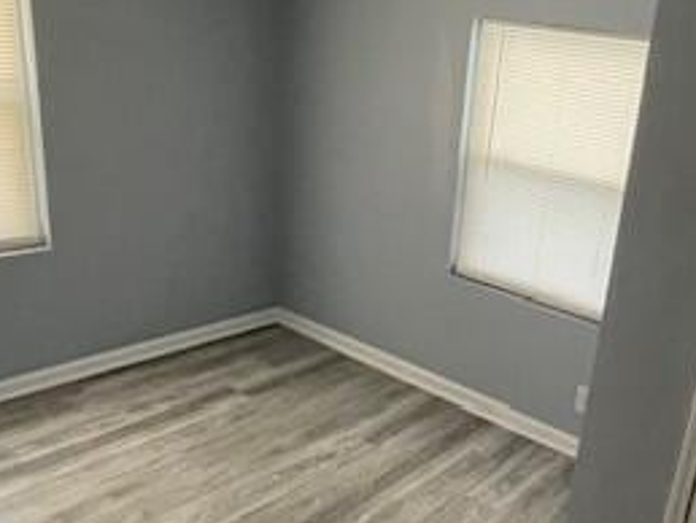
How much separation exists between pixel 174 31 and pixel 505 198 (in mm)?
1738

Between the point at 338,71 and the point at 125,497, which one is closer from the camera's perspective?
the point at 125,497

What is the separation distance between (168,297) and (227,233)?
1.54 ft

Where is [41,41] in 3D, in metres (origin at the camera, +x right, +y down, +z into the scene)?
(-1.15, -0.88, 3.27)

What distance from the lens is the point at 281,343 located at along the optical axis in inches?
166

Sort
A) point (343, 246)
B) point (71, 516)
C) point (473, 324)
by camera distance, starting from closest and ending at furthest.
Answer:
point (71, 516) → point (473, 324) → point (343, 246)

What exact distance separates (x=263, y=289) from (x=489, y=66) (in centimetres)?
201

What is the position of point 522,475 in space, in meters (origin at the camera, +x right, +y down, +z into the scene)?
(0.79, 0.96, 2.89)

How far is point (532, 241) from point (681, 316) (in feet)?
4.25

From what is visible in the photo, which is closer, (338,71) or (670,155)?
(670,155)

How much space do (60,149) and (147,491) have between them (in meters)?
1.54

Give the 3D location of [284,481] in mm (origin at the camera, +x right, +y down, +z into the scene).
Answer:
(-212, 906, 2903)

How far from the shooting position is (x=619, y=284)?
1.99 meters

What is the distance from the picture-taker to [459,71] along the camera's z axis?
10.6 feet

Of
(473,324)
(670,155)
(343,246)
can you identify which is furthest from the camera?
(343,246)

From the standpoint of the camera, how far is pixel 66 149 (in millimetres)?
3448

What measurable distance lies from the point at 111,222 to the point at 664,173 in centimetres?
269

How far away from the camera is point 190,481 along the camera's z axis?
291 centimetres

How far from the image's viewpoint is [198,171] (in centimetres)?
389

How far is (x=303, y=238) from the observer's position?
4.24m

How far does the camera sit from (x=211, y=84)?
12.5 ft

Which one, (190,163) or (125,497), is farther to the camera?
(190,163)

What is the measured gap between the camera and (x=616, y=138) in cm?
273
